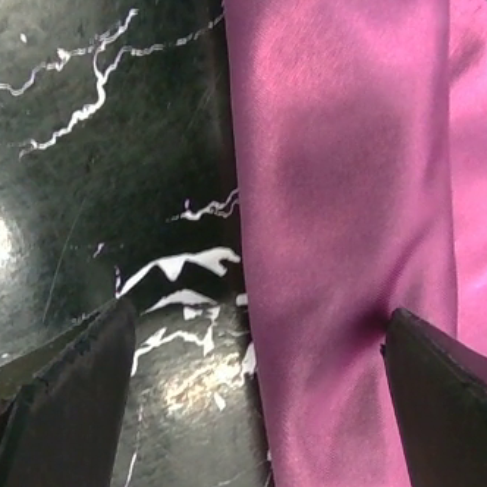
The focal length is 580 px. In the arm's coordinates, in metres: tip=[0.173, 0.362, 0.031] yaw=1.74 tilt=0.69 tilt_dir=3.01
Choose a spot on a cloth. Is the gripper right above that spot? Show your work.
Cloth: pixel (431, 170)
Where the gripper would land: (250, 315)
Gap right in the image ≈ 0.046 m
Gap up in the image ≈ 0.037 m
Image right, in the arm's axes = (cos(yaw), sin(yaw)) = (cos(1.74), sin(1.74)) = (-0.168, 0.986)
Image up, in the arm's axes = (-sin(yaw), cos(yaw)) = (-0.986, -0.168)
Move = gap right · image right + gap up · image up = 0.046 · (-0.168, 0.986) + 0.037 · (-0.986, -0.168) = (-0.044, 0.039) m
Goal = tip + move = (0.173, 0.362) + (-0.044, 0.039) = (0.129, 0.401) m
Length of the move = √((-0.044)² + 0.039²) = 0.059 m
Lined up (within 0.02 m)? 0.059 ≥ 0.02, so no
